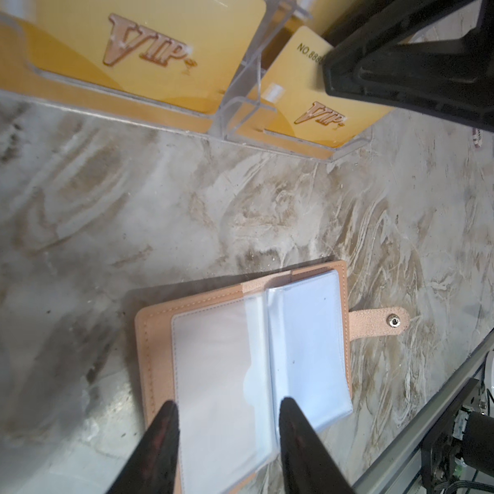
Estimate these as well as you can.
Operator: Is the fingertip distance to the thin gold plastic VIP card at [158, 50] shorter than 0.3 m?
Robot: yes
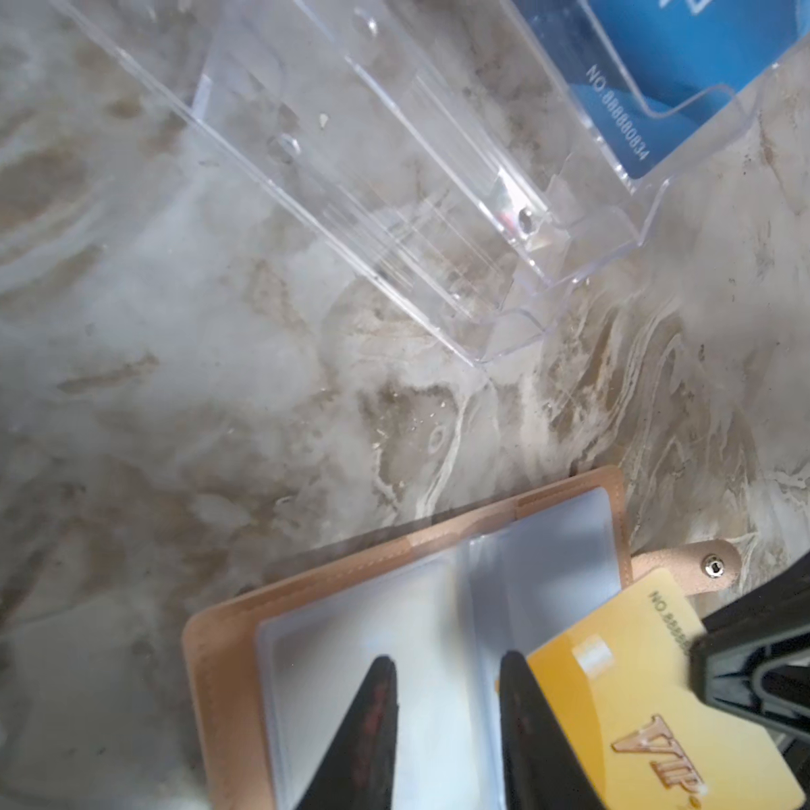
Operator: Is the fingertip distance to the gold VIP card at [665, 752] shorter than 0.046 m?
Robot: no
